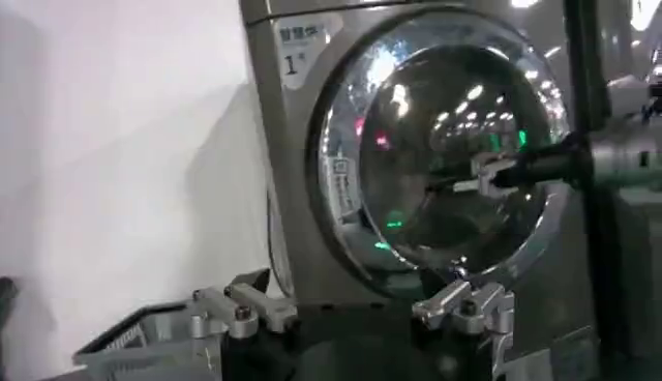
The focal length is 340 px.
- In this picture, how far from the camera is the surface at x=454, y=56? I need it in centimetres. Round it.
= 68
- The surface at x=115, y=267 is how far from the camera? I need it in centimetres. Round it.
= 123
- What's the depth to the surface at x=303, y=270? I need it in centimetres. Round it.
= 63
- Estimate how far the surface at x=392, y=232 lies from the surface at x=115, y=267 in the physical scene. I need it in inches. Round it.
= 43
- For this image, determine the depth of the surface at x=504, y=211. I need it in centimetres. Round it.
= 72
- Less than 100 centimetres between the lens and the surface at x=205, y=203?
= No
